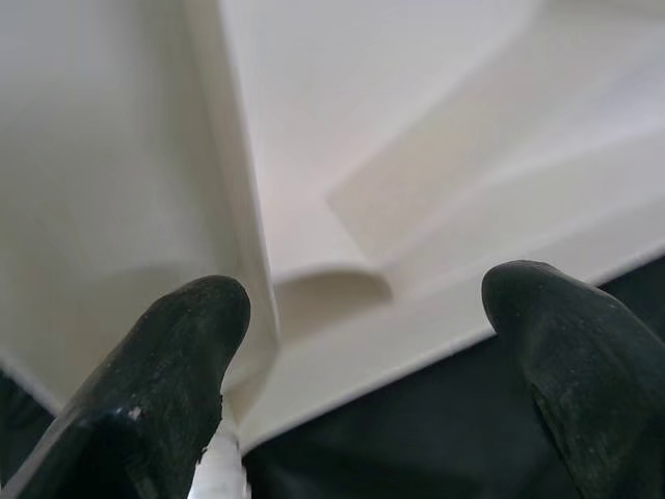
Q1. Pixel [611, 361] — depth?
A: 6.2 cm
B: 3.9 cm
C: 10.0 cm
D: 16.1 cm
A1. A

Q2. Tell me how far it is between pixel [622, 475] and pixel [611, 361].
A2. 1.6 cm

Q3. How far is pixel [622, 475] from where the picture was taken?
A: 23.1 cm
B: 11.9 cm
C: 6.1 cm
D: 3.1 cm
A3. C

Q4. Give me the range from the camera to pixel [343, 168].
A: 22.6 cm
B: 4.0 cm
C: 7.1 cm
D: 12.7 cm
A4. D

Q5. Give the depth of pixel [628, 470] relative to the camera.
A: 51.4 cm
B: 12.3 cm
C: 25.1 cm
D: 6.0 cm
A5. D

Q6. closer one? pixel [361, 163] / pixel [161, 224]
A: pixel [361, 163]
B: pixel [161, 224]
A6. B

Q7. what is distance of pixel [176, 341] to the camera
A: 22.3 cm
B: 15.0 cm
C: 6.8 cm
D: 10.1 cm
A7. C

